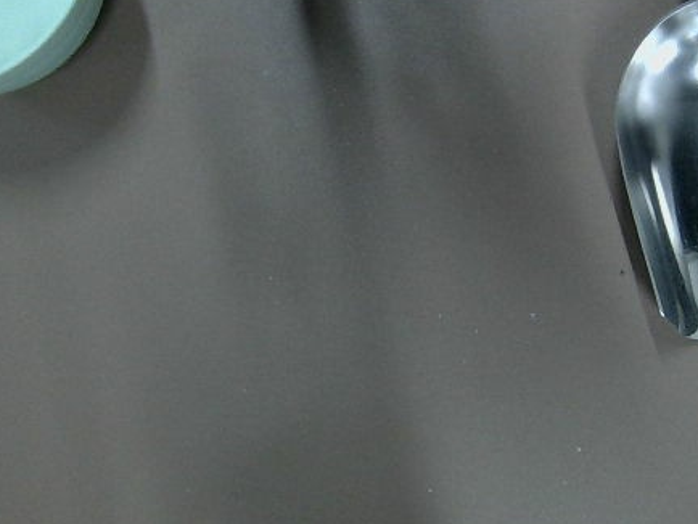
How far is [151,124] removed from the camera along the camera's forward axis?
376 millimetres

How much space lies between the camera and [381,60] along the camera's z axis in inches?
14.22

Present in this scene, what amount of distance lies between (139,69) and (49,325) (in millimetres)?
134

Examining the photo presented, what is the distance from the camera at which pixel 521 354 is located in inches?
13.32

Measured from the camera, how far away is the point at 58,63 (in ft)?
1.17

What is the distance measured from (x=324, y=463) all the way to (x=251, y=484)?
36 millimetres

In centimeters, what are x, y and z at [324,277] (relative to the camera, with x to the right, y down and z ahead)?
(-1.2, 0.7, 35.6)

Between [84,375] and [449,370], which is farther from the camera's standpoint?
[84,375]

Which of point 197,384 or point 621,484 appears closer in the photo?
point 621,484

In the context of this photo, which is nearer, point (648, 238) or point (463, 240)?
point (648, 238)

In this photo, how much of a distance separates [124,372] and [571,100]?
25.0 centimetres

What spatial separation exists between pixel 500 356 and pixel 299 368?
94mm

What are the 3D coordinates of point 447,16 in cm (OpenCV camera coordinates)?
(4.8, -11.9, 35.8)

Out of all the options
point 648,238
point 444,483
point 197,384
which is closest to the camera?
point 648,238

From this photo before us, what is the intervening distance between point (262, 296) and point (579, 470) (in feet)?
0.55

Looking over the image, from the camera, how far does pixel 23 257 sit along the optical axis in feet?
1.25

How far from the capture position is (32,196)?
382 millimetres

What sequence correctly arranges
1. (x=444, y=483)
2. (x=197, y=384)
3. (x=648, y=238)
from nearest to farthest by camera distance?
1. (x=648, y=238)
2. (x=444, y=483)
3. (x=197, y=384)

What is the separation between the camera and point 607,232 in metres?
0.34

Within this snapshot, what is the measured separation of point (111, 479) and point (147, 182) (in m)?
0.14

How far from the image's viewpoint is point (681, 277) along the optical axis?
0.31 meters

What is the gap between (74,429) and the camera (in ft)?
1.21

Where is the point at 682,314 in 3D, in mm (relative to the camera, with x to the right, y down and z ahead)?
(147, 23, 318)
